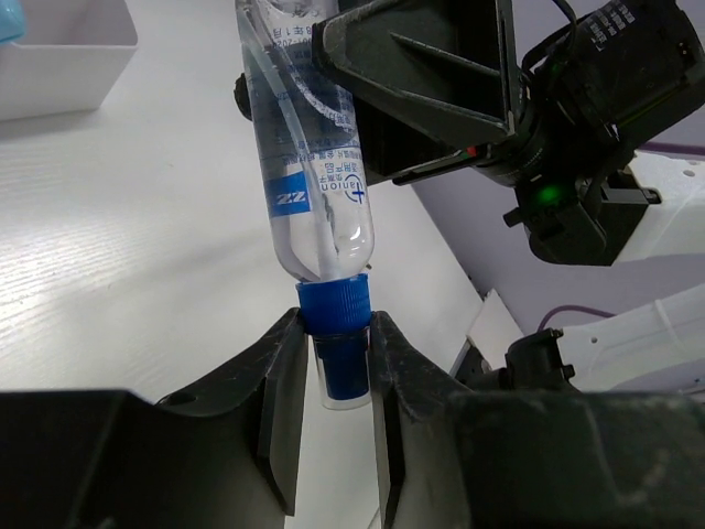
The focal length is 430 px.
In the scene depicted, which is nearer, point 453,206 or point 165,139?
point 165,139

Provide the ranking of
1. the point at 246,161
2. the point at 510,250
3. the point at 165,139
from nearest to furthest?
the point at 165,139
the point at 246,161
the point at 510,250

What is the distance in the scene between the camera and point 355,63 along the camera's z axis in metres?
0.126

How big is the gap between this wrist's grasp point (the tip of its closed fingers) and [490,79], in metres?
0.105

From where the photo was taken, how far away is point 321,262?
131 mm

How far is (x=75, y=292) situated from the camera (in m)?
0.270

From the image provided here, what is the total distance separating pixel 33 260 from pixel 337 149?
23.4cm

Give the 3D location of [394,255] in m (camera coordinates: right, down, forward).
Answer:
(0.054, -0.021, 0.591)

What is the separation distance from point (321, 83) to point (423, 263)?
0.528m

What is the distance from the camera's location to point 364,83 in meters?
0.128

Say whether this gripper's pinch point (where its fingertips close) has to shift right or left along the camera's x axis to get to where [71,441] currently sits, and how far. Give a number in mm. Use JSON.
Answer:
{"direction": "left", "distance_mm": 16}

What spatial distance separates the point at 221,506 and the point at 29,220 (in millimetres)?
284

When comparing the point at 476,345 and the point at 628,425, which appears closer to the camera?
the point at 628,425

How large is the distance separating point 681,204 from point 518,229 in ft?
1.554

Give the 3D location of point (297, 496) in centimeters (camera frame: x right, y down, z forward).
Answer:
(-4.3, 16.9, 32.1)

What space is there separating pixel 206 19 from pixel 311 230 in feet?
1.653

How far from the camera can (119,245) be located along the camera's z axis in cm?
30.5

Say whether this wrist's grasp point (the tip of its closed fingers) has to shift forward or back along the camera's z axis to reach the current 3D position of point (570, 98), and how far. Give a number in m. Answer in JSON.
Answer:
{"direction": "forward", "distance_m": 0.073}

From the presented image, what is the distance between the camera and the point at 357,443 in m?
0.388

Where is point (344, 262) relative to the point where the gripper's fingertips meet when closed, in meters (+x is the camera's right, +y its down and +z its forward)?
(0.002, -0.019, -0.017)

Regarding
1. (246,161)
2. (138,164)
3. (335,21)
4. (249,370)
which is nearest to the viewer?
(249,370)

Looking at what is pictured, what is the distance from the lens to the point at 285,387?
0.099m

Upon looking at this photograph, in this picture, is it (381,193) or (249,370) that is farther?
(381,193)

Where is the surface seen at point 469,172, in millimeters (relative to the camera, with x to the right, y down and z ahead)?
(196, -168, 738)

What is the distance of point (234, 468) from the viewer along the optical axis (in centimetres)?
6.1

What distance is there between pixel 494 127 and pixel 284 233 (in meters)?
0.087

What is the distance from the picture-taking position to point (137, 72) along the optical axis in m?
0.391
